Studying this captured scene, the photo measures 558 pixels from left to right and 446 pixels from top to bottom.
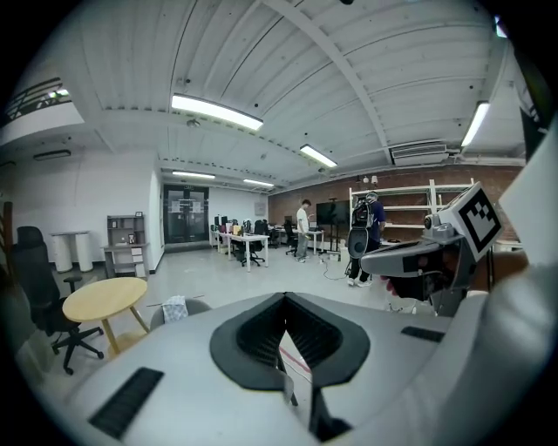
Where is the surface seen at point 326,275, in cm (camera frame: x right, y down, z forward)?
(91.8, 99.1, 252.0)

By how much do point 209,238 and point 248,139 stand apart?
4.353 m

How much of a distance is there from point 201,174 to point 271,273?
124.62 inches

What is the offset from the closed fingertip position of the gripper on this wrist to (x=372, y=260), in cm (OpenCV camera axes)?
(10.5, -1.2, 3.1)

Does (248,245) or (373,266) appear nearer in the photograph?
(373,266)

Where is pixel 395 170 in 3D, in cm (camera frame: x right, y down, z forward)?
(297.9, -149.3, 265.2)

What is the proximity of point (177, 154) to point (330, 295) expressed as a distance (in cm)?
448.1

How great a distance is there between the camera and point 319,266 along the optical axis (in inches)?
119.73

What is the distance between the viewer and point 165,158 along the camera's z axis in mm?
2626

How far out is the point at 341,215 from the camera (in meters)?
3.883

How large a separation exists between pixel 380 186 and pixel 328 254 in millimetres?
2523

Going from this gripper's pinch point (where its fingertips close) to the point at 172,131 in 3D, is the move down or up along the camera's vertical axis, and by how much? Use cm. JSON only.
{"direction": "up", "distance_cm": 185.9}

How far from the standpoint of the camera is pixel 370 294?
5.483 ft

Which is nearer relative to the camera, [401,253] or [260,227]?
[401,253]

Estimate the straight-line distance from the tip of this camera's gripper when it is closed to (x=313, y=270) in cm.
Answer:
297.6

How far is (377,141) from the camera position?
215.6cm

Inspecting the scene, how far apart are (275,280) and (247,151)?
301.0cm

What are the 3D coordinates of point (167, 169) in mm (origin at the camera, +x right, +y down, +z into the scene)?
(-3562, -1819, 3185)

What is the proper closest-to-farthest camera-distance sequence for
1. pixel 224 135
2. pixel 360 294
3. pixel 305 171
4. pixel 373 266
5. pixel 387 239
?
pixel 373 266 < pixel 360 294 < pixel 224 135 < pixel 387 239 < pixel 305 171

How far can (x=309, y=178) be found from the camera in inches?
189.50

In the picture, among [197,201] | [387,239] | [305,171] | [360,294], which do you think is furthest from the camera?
[197,201]

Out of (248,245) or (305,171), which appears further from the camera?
(305,171)

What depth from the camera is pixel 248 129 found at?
6.931 ft

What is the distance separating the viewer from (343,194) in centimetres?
395.4

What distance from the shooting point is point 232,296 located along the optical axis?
1773 millimetres

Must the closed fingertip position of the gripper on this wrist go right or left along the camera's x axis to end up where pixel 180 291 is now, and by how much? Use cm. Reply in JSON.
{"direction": "left", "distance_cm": 164.9}

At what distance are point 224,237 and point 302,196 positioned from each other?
11.035ft
